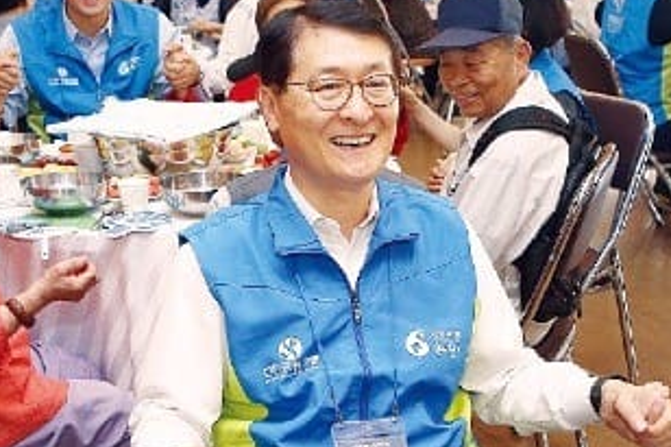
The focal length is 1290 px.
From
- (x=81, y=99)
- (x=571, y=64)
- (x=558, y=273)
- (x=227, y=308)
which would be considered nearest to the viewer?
(x=227, y=308)

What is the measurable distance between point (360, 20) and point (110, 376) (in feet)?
5.15

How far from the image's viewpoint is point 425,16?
7984mm

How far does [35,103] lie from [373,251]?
8.77ft

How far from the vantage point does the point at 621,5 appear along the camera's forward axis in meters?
6.08

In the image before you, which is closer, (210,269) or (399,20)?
(210,269)

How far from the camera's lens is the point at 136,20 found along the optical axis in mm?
4473

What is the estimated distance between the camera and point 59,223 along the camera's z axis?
3.26 metres

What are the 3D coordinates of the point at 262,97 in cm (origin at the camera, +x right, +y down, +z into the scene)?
(-12, -20, 210)

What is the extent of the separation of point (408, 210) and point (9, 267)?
5.15ft

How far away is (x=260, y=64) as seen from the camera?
81.6 inches

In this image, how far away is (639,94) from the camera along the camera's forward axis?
19.8 ft

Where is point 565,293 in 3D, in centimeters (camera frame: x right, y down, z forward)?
(60, 18, 337)

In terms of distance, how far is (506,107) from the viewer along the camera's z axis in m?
3.26

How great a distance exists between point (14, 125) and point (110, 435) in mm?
1748

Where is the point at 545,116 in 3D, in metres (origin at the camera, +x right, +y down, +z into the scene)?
(0.52, -0.26, 3.19)

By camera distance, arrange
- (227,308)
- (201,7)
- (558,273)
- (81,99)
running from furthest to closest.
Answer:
(201,7)
(81,99)
(558,273)
(227,308)

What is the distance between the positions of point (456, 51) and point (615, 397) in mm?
1595

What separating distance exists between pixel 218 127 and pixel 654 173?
128 inches

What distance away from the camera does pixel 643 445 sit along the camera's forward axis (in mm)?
1811

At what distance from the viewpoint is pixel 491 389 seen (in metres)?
2.10

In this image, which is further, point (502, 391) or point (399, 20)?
point (399, 20)

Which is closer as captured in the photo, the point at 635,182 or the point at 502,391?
the point at 502,391
